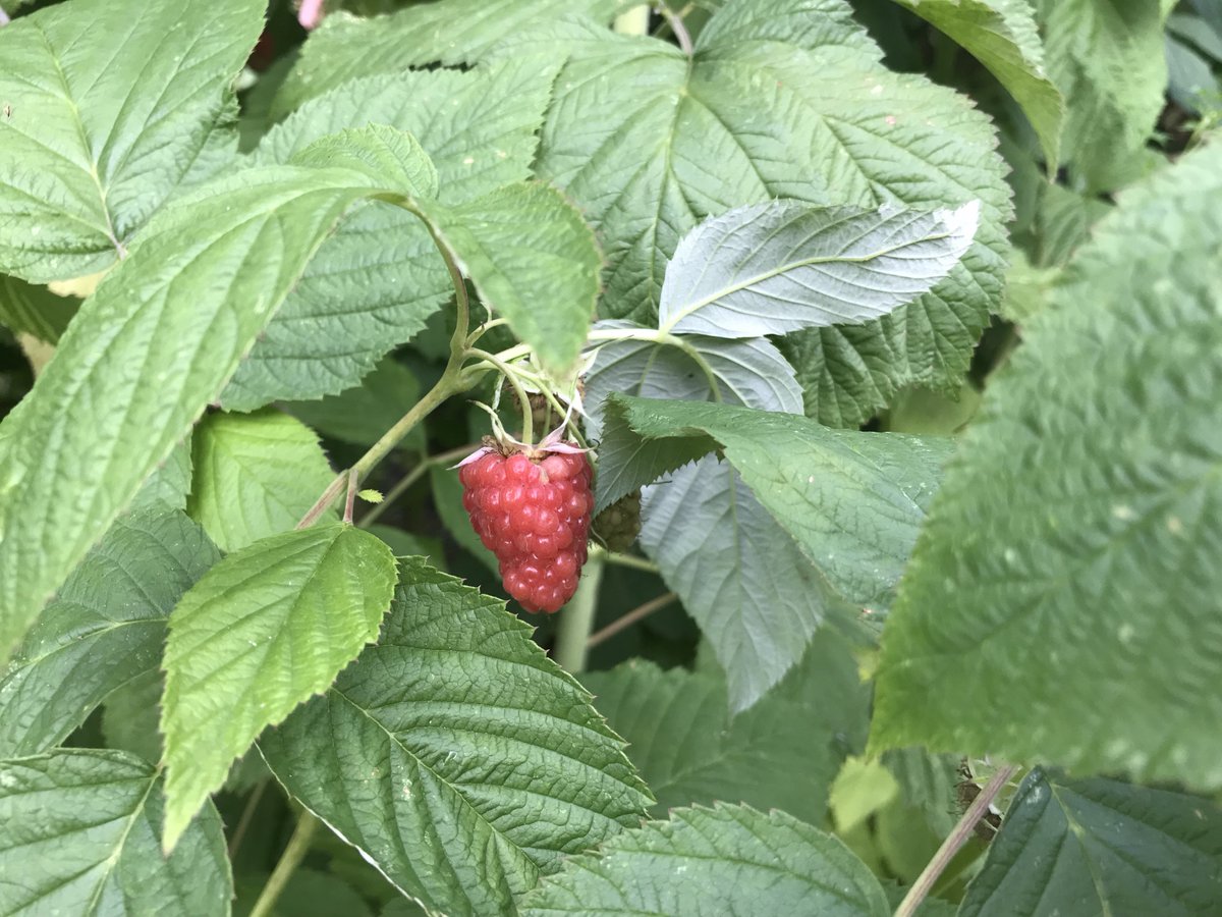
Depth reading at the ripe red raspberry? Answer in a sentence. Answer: The distance between the lens and the ripe red raspberry is 18.0cm.
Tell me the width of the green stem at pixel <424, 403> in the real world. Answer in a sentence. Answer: The physical width of the green stem at pixel <424, 403> comes out to 0.2cm.
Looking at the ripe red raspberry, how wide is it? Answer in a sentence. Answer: Edge to edge, the ripe red raspberry spans 1.7cm.
